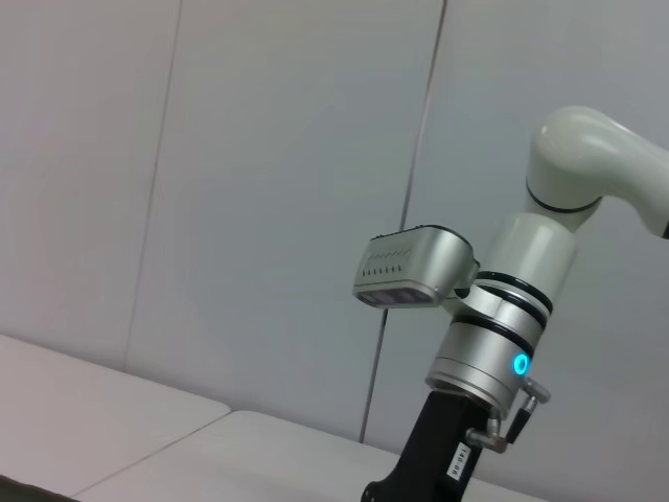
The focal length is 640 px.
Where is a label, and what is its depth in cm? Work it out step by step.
Location: (461, 457)
Opposite edges: (452, 477), (466, 446)
Apparent size = √((466 − 452)² + (477 − 446)²) = 34 px
Real size ≈ 2.3 cm
Distance from the camera = focal length × real size ÷ apparent size = 640 × 2.3 ÷ 34 = 43.3 cm
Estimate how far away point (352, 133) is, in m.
0.838
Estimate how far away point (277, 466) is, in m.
0.722
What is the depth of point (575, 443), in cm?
77.5
